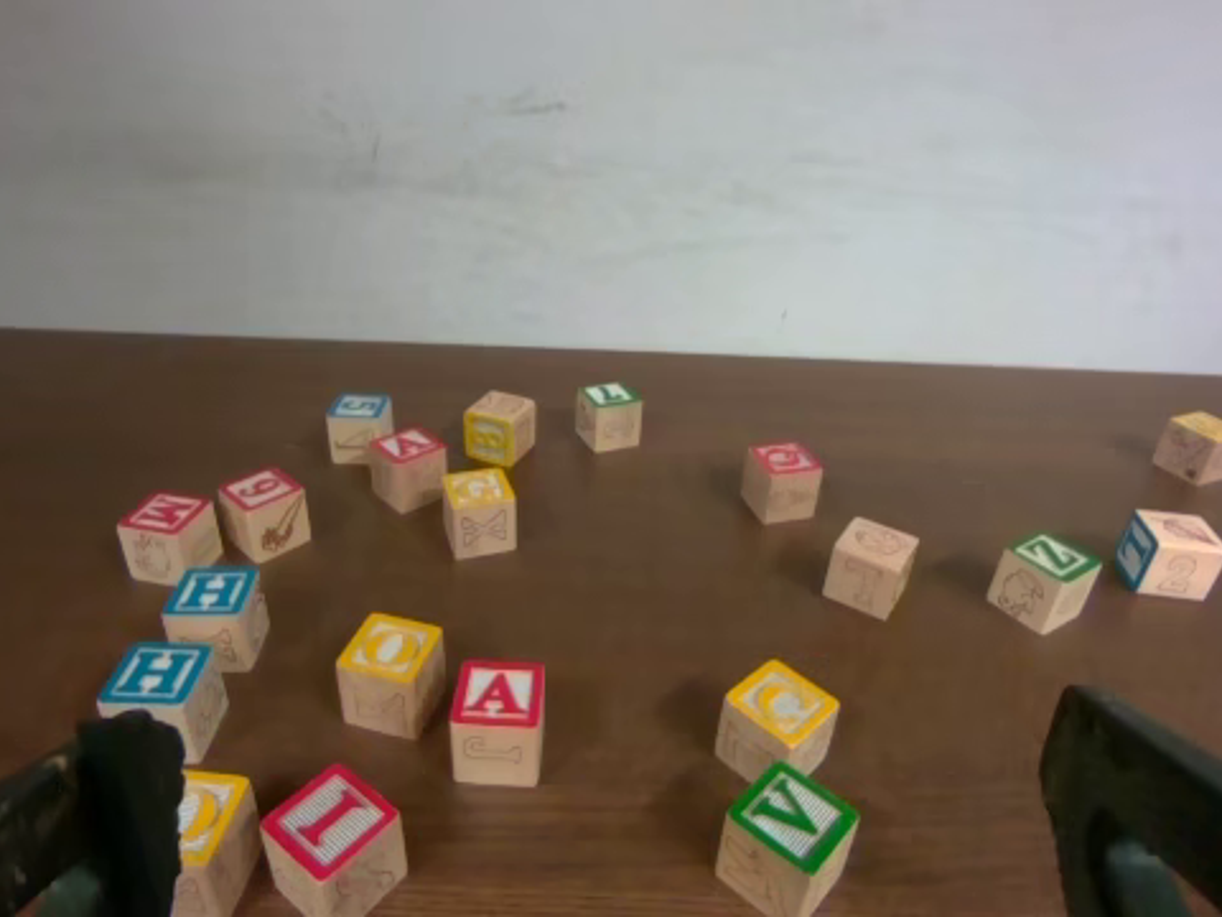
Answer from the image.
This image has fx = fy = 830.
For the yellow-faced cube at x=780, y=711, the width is 4.0 cm.
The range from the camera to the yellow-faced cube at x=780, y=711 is 28.6 cm.
